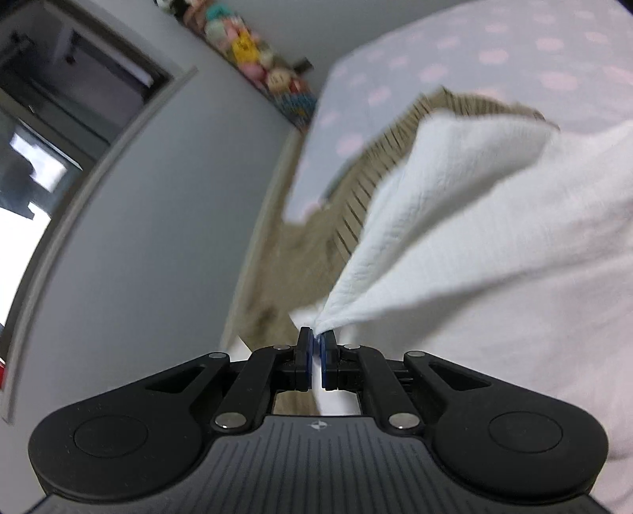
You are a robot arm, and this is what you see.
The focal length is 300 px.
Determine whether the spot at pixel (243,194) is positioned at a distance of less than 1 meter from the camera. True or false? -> False
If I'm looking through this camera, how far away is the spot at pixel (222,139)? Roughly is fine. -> 1.37 meters
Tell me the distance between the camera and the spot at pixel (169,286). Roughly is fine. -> 1.05 meters
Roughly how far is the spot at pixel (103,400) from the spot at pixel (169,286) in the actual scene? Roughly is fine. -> 1.13 meters
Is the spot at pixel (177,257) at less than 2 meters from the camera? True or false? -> True
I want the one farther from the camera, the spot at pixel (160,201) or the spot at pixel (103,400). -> The spot at pixel (160,201)
